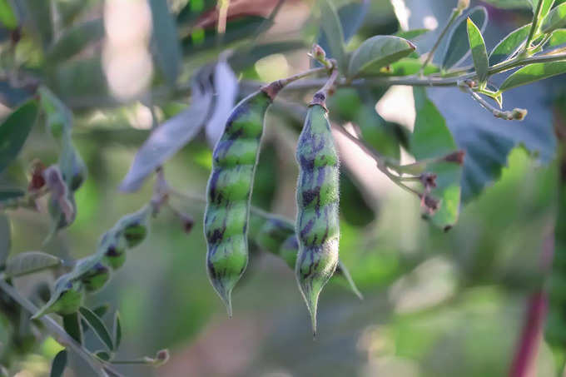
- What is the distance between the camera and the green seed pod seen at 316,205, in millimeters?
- 265 millimeters
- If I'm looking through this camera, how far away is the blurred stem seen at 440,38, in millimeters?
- 302 millimeters
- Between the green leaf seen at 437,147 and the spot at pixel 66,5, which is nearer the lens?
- The green leaf seen at 437,147
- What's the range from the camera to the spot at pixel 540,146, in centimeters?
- 38.2 centimeters
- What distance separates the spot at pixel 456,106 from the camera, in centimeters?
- 35.3 centimeters
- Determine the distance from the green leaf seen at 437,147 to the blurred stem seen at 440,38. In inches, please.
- 2.1 inches
